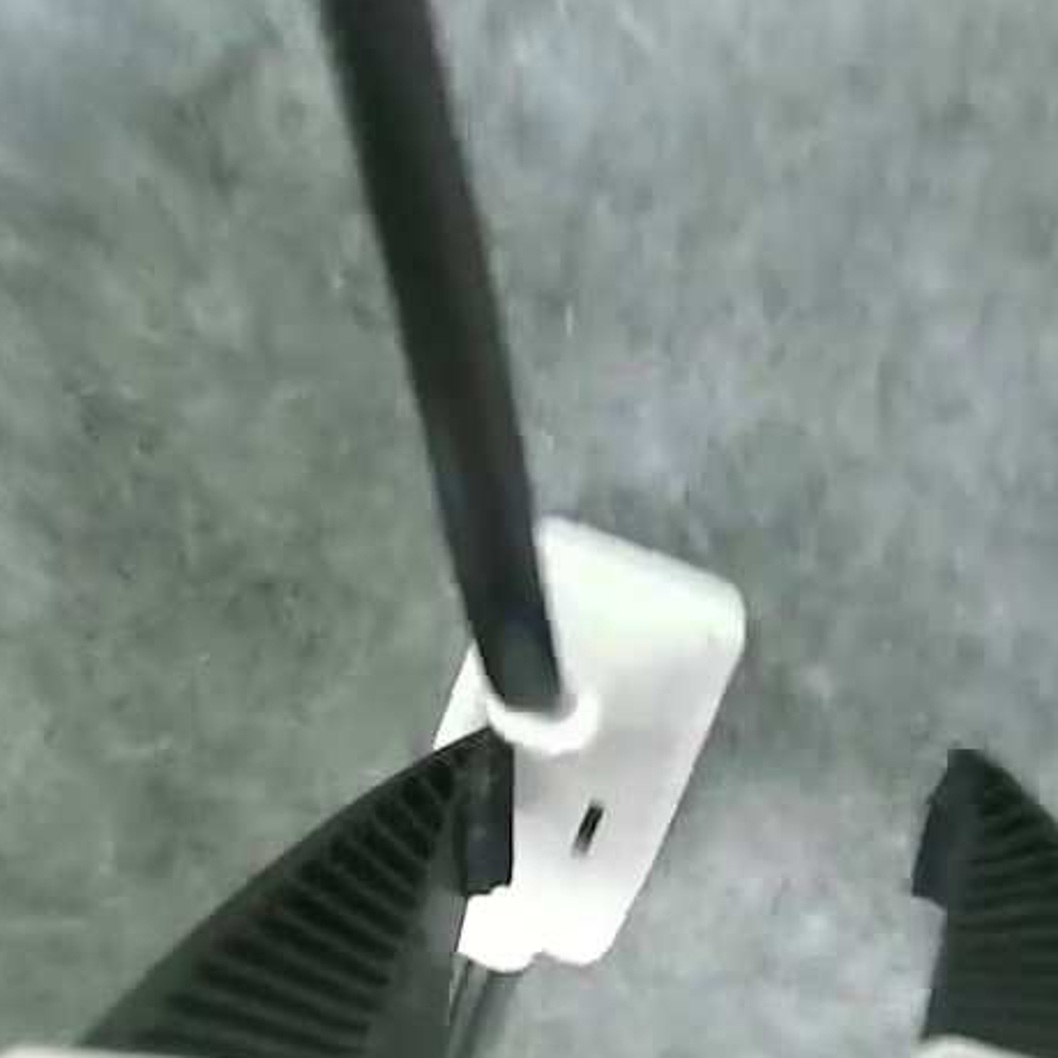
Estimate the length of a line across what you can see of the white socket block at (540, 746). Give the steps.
True size ≈ 3.5 cm
Edges: (448, 708), (678, 803)
Apparent size = √((678 - 448)² + (803 - 708)²) = 249 px
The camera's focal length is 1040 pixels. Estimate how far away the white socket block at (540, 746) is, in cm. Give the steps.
Depth = focal length × true size / apparent size = 1040 × 3.5 / 249 = 14.6 cm
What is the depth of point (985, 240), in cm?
12.8
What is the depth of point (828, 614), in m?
0.141
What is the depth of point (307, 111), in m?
0.126
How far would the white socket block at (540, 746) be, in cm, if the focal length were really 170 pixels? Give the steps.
Depth = focal length × true size / apparent size = 170 × 3.5 / 249 = 2.4 cm
